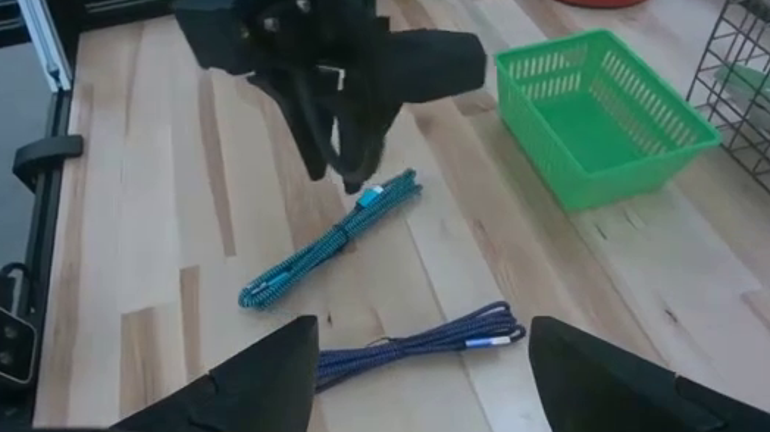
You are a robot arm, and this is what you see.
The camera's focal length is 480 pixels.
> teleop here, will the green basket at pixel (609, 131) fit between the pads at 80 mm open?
No.
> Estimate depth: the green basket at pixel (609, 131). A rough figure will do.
From where the picture was taken, the green basket at pixel (609, 131) is about 419 mm away.
